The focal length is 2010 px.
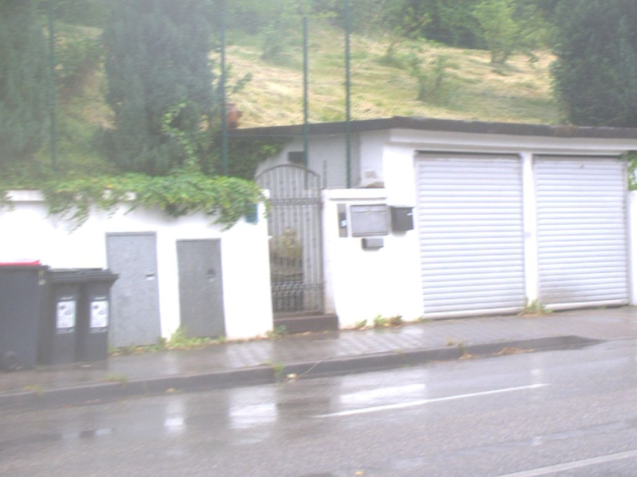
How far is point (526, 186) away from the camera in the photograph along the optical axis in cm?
2702

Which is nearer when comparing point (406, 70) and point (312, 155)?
point (312, 155)

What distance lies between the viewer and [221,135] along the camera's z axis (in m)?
25.7

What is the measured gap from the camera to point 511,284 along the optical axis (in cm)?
2661

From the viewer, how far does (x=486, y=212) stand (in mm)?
26214

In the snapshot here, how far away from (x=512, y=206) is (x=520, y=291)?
1.13 m

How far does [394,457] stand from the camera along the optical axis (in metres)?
11.3

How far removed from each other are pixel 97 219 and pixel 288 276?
316 cm

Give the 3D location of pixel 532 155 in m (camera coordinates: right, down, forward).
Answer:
(2.88, -1.12, 27.18)

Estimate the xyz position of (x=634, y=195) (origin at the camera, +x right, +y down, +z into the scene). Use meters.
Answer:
(4.55, -0.62, 29.08)

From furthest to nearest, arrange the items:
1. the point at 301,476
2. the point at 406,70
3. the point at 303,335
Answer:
the point at 406,70 → the point at 303,335 → the point at 301,476

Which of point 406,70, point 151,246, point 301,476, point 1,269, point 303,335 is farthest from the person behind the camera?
point 406,70

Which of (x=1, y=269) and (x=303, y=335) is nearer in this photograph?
(x=1, y=269)

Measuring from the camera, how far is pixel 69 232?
66.7 ft

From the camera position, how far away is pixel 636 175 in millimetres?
29085

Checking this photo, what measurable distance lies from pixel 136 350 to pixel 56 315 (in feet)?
6.25

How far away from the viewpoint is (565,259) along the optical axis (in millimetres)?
27685

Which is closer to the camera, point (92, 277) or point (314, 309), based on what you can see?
point (92, 277)

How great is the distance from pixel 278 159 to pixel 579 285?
4662 mm

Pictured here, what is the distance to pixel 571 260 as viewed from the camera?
91.1 feet

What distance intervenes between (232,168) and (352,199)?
115 inches

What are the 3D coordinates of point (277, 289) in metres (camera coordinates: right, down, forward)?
(-0.47, 0.58, 22.78)

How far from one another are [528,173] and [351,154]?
2.76 meters
